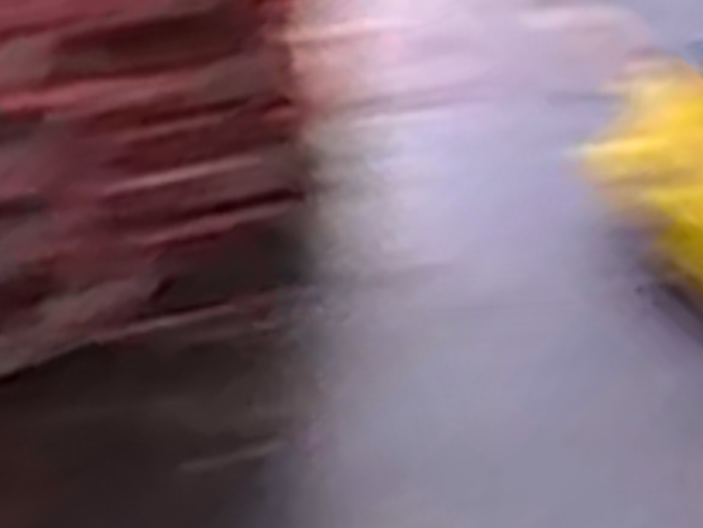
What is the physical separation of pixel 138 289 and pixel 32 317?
0.031 metres

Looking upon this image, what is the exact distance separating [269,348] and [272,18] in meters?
0.095

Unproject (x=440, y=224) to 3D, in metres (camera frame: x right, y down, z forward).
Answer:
(0.027, -0.012, 0.683)

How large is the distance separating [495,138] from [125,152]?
4.87 inches

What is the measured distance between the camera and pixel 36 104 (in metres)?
0.576

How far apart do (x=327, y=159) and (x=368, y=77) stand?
29mm

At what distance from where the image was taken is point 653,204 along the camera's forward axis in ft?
2.106

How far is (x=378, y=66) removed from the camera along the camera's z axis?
2.197ft

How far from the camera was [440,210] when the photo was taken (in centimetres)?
68.3

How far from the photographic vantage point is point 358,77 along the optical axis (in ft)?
2.201

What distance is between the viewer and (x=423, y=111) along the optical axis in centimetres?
67.3

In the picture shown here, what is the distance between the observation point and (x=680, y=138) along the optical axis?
25.18 inches

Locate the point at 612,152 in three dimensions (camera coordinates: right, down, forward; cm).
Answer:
(7.4, -3.2, 64.0)

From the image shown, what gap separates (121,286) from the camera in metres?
0.638

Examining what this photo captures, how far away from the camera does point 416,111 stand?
67.3cm

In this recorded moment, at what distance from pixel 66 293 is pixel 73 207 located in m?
0.033

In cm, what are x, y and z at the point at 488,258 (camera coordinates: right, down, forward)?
(4.1, -0.2, 68.3)

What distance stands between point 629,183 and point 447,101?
63 mm
